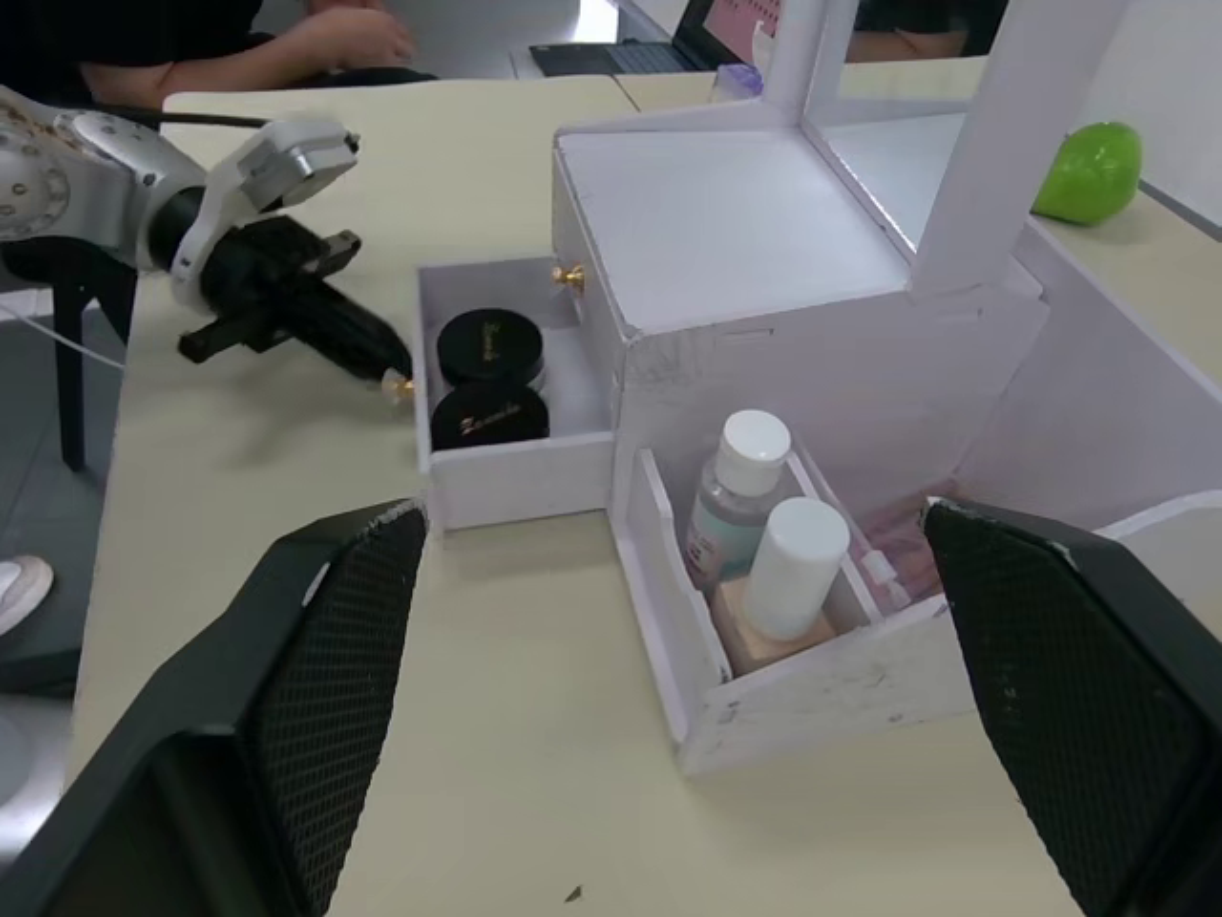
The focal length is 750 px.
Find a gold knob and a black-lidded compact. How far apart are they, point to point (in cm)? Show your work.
Gold knob: pixel (569, 277), depth ≈ 33.5 cm
Black-lidded compact: pixel (485, 344), depth ≈ 36.8 cm
Offset across the image ≈ 5.0 cm
Depth offset = 36.8 - 33.5 = 3.3 cm
Total distance = √(offset across the image² + depth offset²) = √(5.0² + 3.3²) = 6.0 cm
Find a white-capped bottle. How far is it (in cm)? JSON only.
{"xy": [739, 478], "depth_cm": 25.1}
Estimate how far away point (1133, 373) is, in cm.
27.2
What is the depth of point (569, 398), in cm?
39.1
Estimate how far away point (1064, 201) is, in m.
0.574
